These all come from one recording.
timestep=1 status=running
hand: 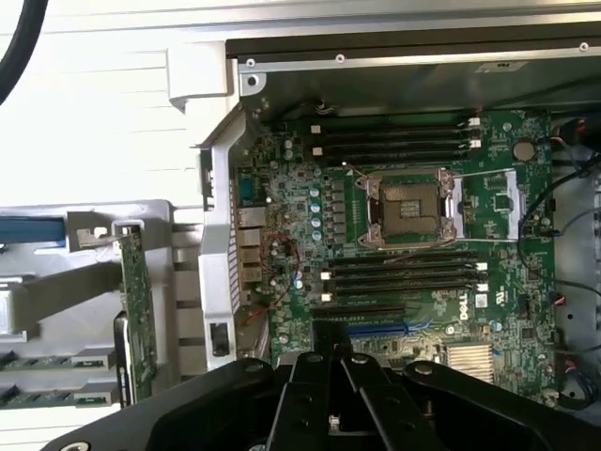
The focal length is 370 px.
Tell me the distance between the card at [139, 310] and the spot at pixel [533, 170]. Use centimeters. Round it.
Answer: ~39 centimetres
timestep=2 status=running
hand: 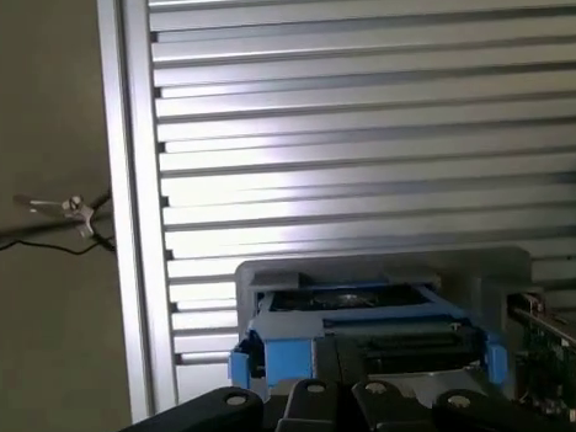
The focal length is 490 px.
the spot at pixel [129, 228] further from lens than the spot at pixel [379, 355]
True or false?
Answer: True
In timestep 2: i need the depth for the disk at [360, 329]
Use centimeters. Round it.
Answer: Roughly 23 centimetres.
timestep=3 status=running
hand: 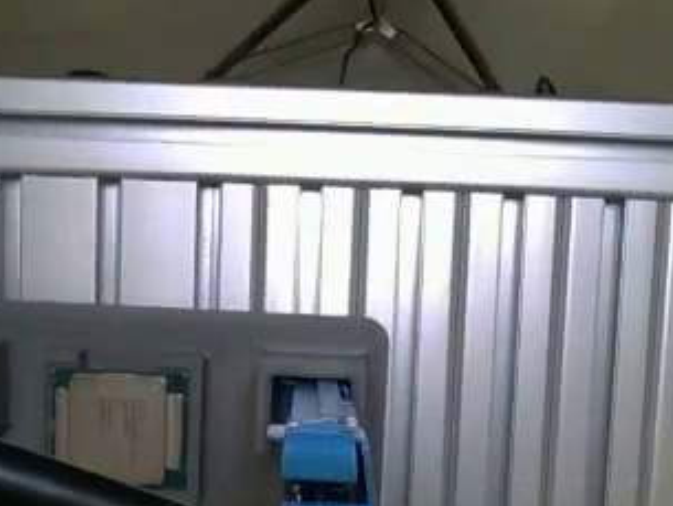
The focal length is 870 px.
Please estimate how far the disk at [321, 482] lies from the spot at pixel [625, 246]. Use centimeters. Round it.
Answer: Looks like 21 centimetres.
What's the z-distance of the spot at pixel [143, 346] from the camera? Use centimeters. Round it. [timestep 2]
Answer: Roughly 37 centimetres from the viewpoint.
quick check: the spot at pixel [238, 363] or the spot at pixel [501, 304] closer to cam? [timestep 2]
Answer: The nearer one is the spot at pixel [238, 363].
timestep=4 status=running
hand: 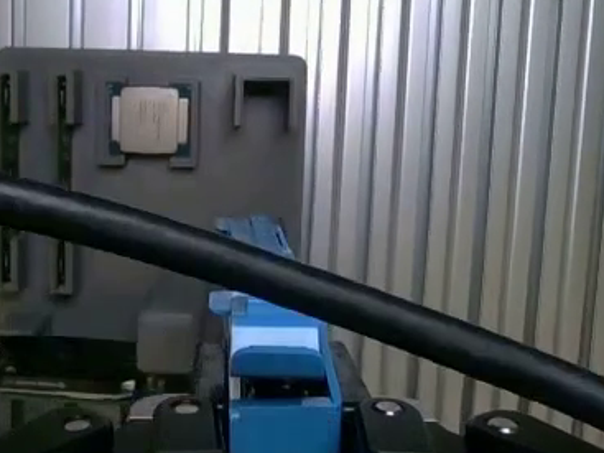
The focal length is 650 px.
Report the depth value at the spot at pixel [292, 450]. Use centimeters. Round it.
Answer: Its depth is about 12 centimetres.
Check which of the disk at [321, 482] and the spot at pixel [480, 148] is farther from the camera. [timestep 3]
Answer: That would be the spot at pixel [480, 148].
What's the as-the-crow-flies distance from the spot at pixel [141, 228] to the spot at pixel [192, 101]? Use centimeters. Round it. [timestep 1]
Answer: Somewhere around 17 centimetres.
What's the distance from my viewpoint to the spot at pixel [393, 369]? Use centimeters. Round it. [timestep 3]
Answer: 35 centimetres.
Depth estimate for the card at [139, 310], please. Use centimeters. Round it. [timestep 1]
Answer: Roughly 32 centimetres.
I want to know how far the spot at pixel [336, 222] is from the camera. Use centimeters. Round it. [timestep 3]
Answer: 35 centimetres or so.
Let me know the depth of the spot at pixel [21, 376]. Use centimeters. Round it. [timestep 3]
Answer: The camera is 33 centimetres from the spot at pixel [21, 376].
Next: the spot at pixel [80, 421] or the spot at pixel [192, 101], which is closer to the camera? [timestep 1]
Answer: The spot at pixel [192, 101].
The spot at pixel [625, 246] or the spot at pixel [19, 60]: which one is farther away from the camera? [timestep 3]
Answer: The spot at pixel [19, 60] is further.
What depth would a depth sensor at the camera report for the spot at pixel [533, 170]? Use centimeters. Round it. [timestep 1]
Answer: It's about 36 centimetres away.
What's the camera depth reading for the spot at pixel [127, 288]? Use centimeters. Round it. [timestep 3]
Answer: Looks like 34 centimetres.
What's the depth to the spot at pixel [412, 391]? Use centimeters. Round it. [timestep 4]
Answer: Somewhere near 48 centimetres.
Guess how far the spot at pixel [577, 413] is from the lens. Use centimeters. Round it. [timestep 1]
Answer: Looks like 37 centimetres.
